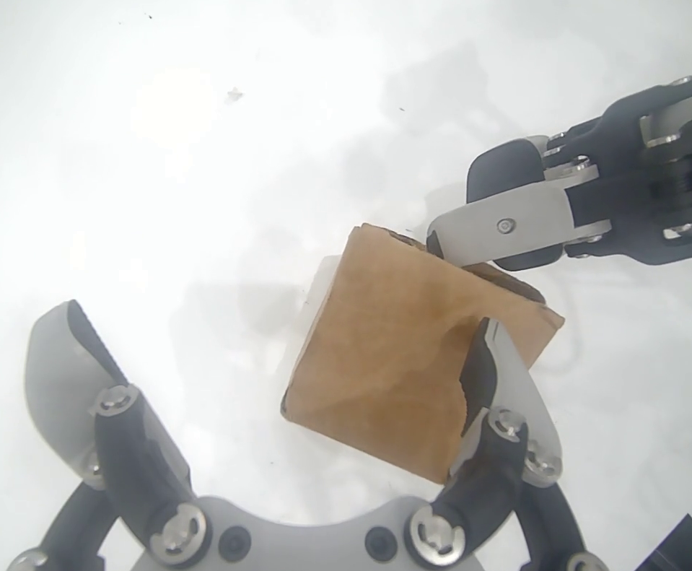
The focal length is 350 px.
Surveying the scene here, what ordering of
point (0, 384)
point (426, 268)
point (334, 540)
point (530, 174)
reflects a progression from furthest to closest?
point (0, 384) → point (530, 174) → point (426, 268) → point (334, 540)

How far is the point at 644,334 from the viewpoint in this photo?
23.2 cm

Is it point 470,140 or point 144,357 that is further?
point 470,140

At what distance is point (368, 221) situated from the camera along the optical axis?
0.222 metres

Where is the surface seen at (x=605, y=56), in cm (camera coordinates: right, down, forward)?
(17.7, -15.6, 24.3)

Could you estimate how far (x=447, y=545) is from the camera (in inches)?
2.16

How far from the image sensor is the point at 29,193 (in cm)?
20.5

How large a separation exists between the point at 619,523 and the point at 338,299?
0.854ft

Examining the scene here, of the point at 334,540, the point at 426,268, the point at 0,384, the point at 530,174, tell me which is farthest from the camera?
the point at 0,384

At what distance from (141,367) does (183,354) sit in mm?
29

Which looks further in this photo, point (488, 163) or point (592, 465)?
point (592, 465)

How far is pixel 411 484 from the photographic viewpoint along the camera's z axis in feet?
0.695

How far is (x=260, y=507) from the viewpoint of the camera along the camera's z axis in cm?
20.3

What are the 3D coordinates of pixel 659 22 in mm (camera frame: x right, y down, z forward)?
(227, -190, 249)

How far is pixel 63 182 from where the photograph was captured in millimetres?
208

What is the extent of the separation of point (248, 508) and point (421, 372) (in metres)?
0.157

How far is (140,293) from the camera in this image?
0.208 metres

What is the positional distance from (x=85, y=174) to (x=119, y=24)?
4.13 inches

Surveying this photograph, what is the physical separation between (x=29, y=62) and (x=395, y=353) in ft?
1.000

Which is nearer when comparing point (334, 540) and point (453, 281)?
point (334, 540)

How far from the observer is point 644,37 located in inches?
9.72

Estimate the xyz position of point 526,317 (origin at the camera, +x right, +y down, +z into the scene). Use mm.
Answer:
(67, 12, 133)

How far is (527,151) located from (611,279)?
136 millimetres
